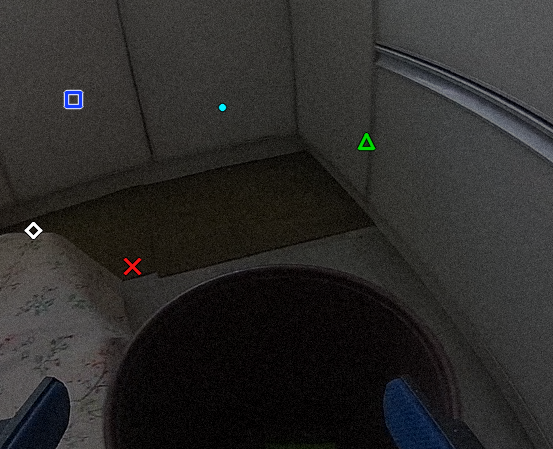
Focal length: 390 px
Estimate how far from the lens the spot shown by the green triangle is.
730 millimetres
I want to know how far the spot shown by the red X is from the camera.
792 millimetres
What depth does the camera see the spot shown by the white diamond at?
925 millimetres
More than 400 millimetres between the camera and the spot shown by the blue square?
yes
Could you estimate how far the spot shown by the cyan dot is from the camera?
982 millimetres
